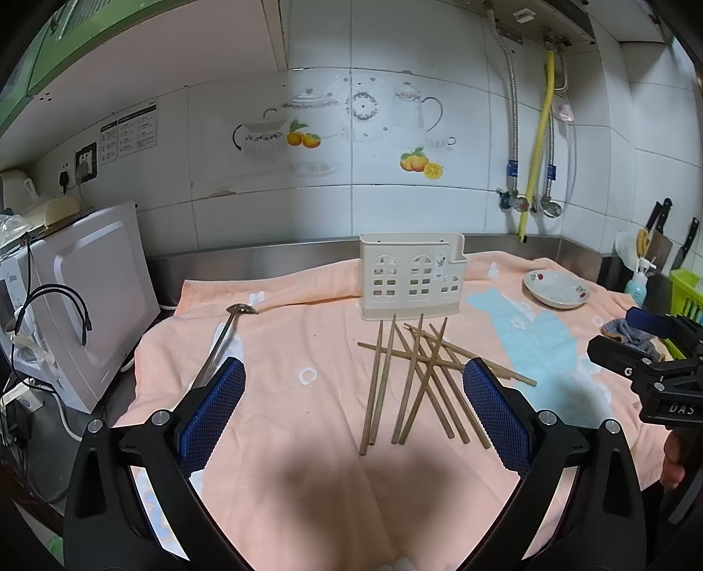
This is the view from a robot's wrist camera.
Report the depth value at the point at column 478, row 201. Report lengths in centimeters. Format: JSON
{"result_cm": 57.2}
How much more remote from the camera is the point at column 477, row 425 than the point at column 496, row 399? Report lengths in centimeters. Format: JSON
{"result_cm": 17.9}
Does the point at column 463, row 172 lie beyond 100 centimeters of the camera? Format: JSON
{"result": false}
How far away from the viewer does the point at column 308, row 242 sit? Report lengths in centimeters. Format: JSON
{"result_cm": 52.4}
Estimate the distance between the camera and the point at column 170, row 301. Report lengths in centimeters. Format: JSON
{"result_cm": 50.3}
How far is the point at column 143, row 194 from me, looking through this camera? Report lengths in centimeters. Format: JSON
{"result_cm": 42.5}
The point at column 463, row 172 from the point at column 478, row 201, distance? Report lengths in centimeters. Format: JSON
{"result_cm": 8.2}
